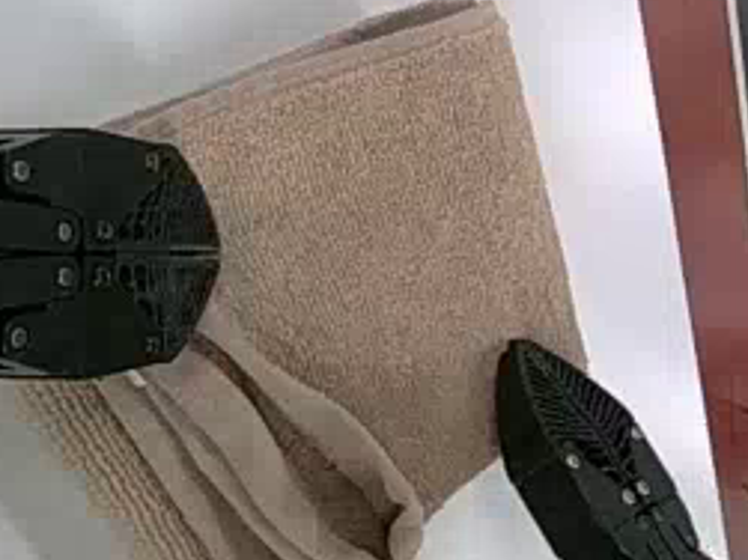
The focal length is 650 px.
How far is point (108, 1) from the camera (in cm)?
19.7
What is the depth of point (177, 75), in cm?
21.5
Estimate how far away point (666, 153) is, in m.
2.34
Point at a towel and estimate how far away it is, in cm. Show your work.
Position in the image: (359, 415)
Edge pixels: (46, 432), (552, 230)
Size in the image = √((552 - 46)² + (432 - 230)²) = 545 px
Actual size ≈ 19.1 cm
Distance = focal length · actual size / size in the image = 650 · 19.1 / 545 = 22.8 cm
